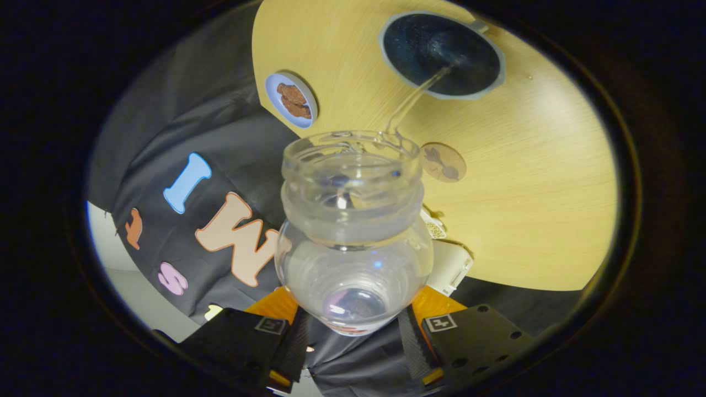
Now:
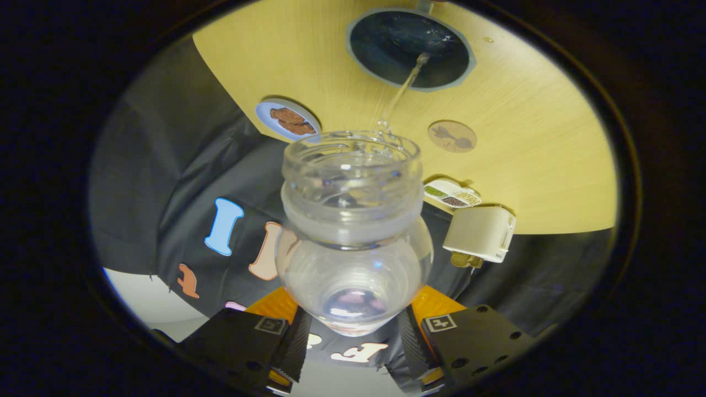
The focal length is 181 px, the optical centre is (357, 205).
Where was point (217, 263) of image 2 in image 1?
[166, 218]
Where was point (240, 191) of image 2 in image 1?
[217, 152]
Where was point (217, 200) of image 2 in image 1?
[191, 155]
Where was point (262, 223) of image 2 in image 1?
[225, 191]
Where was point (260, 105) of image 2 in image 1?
[272, 76]
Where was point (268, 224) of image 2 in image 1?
[230, 193]
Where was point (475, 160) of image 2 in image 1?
[454, 193]
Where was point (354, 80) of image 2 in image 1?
[371, 77]
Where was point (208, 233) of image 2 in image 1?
[170, 184]
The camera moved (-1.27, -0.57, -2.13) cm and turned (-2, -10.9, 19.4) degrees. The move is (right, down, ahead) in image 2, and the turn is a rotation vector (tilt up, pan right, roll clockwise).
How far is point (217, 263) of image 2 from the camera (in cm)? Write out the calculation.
In image 1: (166, 218)
Lens distortion: too large to triangulate
Estimated depth ≈ 67.9 cm
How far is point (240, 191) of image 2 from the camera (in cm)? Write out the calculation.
In image 1: (217, 152)
Lens distortion: too large to triangulate
Estimated depth ≈ 70.7 cm
